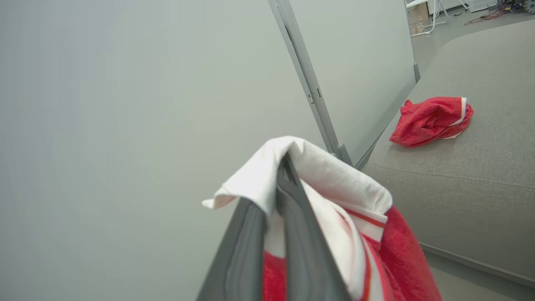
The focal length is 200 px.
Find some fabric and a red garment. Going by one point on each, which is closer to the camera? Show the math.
Fabric: pixel (459, 180), depth ≈ 40.5 cm
Red garment: pixel (435, 118), depth ≈ 44.9 cm
Comparison: 40.5 < 44.9
Answer: fabric
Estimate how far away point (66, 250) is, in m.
0.361
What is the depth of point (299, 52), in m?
0.710
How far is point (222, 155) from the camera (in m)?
0.553
